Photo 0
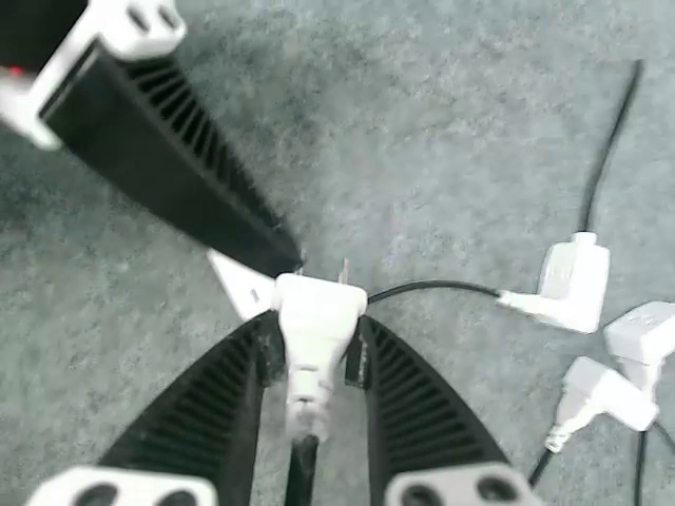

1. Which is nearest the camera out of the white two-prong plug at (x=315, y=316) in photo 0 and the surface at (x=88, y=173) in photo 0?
white two-prong plug at (x=315, y=316) in photo 0
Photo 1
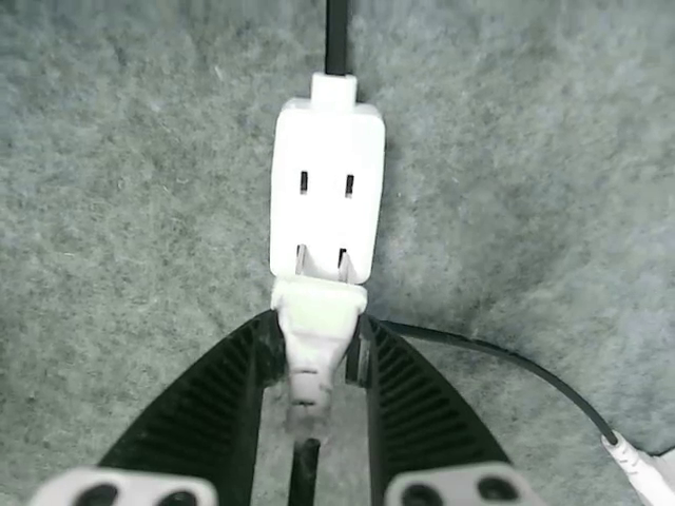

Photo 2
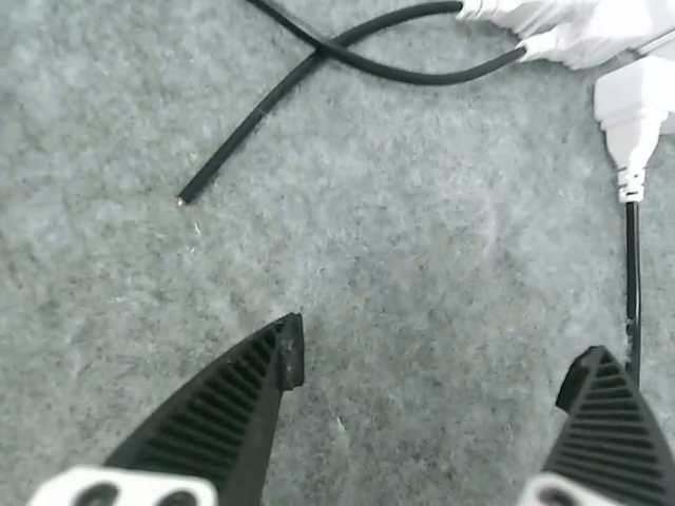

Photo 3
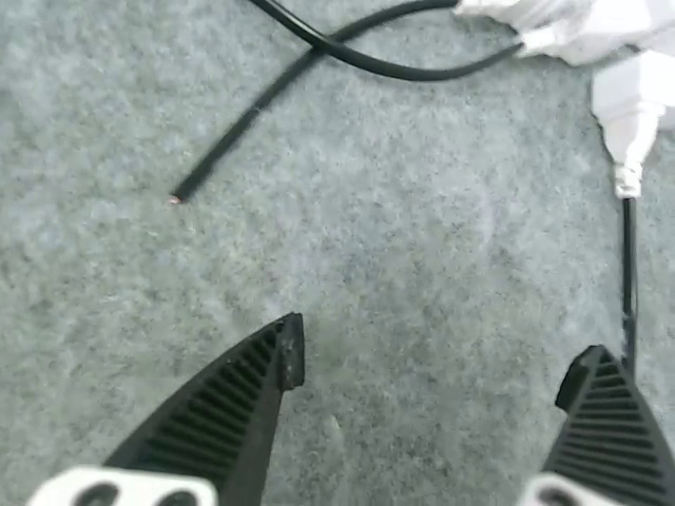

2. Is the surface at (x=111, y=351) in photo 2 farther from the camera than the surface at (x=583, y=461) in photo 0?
no
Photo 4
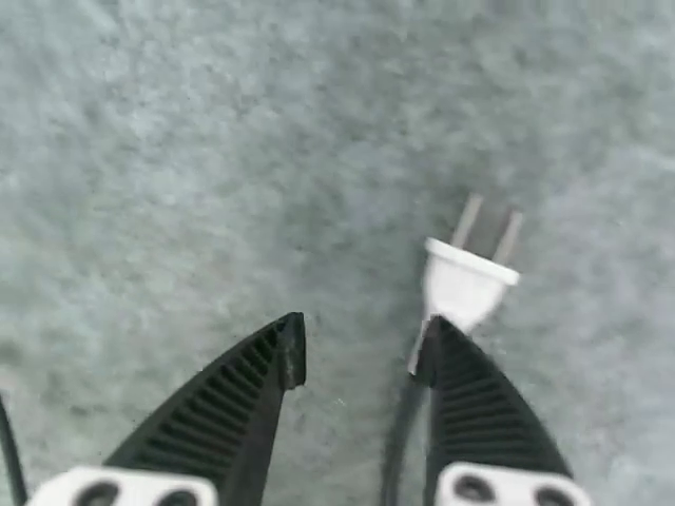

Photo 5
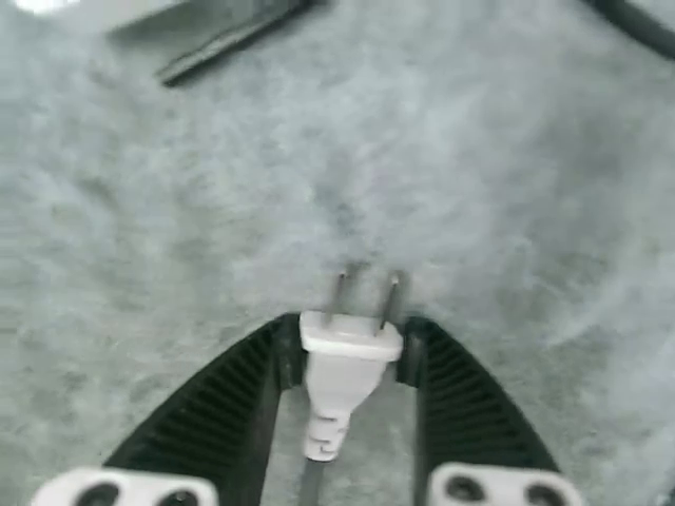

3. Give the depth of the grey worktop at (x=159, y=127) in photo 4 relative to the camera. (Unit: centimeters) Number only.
13.6
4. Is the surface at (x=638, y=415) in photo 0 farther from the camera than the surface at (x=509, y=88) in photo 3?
yes
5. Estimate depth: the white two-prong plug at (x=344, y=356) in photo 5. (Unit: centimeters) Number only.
11.3
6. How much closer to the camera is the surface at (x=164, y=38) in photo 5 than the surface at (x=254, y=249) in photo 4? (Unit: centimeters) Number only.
4.9
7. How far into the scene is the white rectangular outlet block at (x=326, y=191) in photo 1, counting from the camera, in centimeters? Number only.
12.3
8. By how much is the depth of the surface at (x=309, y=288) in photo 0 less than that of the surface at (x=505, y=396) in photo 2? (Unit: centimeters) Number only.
4.9
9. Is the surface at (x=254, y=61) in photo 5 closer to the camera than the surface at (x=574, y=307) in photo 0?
yes
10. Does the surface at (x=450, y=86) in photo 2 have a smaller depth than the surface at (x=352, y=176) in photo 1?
no
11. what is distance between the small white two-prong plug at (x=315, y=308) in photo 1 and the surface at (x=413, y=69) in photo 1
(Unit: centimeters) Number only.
7.1
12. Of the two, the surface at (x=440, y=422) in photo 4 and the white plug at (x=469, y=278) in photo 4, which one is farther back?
white plug at (x=469, y=278) in photo 4
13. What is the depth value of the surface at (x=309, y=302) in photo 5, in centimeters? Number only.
12.1
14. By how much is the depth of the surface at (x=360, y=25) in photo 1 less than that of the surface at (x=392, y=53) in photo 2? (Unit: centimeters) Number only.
5.0
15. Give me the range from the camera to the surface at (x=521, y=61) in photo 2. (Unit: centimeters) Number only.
20.3
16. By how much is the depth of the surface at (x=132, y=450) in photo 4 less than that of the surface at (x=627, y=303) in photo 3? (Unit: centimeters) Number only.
12.8
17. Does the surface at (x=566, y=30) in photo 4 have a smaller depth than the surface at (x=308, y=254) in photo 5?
no
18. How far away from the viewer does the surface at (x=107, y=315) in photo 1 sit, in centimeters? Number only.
17.2
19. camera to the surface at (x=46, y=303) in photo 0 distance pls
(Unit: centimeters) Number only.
20.1
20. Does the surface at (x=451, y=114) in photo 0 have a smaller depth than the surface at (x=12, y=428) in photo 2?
no
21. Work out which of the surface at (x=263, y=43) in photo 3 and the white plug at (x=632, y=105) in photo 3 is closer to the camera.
surface at (x=263, y=43) in photo 3
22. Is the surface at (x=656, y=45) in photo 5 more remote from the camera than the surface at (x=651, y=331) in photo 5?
no
